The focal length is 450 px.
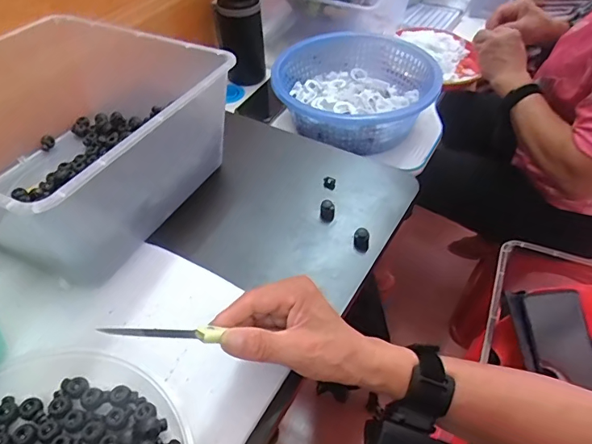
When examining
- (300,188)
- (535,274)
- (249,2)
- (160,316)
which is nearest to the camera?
(160,316)

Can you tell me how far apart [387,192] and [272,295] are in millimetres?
257

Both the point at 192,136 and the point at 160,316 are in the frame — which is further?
the point at 192,136

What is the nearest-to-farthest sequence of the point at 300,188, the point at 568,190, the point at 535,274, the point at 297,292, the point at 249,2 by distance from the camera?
the point at 297,292 → the point at 300,188 → the point at 568,190 → the point at 249,2 → the point at 535,274

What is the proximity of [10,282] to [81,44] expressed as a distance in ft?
1.061

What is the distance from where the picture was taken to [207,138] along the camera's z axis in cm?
54.2

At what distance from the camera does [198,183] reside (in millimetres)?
556

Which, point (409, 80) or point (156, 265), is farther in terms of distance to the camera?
point (409, 80)

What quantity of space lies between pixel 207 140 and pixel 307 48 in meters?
0.391

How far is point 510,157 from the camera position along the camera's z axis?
0.964m

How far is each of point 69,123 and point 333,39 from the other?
467 millimetres

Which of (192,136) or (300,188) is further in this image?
(300,188)

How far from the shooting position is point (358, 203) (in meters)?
0.550

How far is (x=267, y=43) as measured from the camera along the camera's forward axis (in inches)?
39.12

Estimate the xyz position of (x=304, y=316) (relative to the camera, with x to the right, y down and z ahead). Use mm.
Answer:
(7, 74, 356)

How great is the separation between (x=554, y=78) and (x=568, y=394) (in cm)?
58.0

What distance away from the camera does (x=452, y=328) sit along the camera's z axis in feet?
4.118

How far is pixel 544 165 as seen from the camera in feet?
2.277

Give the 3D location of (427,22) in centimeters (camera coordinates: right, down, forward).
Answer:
(30.2, -45.7, 104.1)

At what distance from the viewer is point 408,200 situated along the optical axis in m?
0.547

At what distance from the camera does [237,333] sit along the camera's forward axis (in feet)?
1.112

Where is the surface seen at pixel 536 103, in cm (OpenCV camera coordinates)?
(38.7, -19.0, 73.0)

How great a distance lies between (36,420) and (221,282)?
19.0cm
